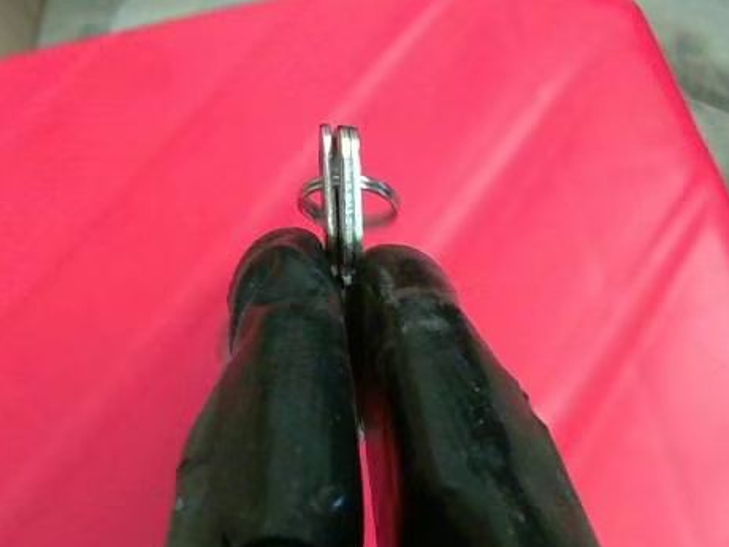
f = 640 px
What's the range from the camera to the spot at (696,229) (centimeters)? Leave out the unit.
17.1
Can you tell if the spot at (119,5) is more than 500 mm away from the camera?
Yes.
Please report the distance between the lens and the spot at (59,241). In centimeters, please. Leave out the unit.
18.8
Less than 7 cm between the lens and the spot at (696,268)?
No.
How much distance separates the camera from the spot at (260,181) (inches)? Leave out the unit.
7.5
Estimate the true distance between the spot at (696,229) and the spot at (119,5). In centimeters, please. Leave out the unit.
85.7
